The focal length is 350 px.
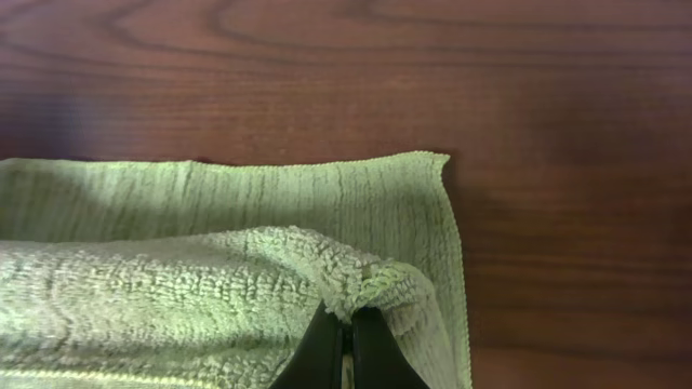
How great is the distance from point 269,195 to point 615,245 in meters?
0.167

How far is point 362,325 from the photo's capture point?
0.075m

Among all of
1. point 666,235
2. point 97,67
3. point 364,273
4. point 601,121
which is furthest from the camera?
point 97,67

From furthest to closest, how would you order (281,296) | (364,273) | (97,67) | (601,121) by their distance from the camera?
(97,67) > (601,121) > (281,296) > (364,273)

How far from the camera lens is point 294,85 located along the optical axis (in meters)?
0.215

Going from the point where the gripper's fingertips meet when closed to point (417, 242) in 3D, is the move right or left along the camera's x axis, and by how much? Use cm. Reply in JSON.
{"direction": "right", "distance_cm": 3.6}

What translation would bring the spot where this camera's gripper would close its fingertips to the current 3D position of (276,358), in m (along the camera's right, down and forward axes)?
(-0.025, 0.028, 0.037)

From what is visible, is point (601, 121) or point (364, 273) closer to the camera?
point (364, 273)

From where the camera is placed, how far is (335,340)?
0.070 metres

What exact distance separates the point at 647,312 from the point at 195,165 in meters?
0.230

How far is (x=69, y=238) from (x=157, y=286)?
9.9 cm

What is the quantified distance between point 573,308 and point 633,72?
128mm

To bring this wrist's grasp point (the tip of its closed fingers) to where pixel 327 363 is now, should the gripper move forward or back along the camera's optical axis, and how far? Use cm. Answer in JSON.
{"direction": "back", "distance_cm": 3.2}

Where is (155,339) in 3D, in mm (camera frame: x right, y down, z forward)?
(-80, 63, 149)

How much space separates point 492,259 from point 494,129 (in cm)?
6.9

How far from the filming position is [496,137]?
0.595ft

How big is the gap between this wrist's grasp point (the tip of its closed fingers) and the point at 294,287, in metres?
0.038

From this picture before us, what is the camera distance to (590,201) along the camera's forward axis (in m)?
0.162

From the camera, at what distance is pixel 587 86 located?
0.598 ft

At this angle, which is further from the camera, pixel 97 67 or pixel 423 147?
pixel 97 67

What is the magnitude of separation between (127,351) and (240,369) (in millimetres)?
58

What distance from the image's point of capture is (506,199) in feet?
0.556

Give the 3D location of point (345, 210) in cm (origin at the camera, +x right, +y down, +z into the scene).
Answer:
(0.1, 0.9, 18.1)

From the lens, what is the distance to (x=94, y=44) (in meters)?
0.261

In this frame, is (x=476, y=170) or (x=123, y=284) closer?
(x=123, y=284)

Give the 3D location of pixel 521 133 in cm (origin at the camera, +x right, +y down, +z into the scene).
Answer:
(9.2, -3.1, 18.0)

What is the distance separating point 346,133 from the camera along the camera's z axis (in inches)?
7.77
